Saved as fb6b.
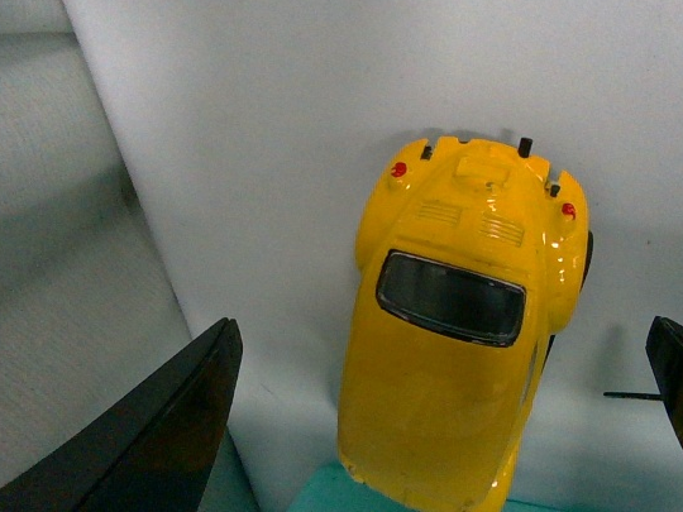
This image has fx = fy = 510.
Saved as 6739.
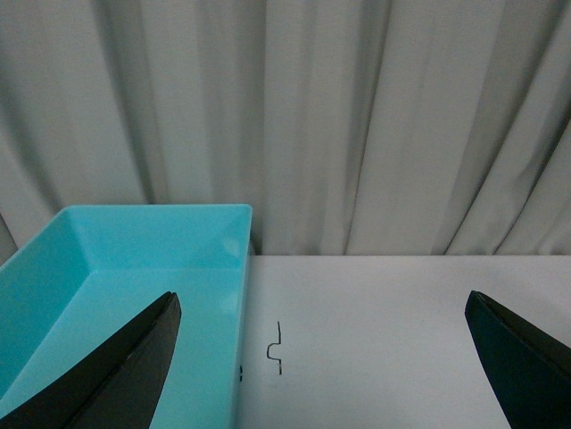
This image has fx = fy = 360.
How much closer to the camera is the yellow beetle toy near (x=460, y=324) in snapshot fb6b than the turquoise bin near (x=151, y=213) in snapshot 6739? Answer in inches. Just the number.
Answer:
14.5
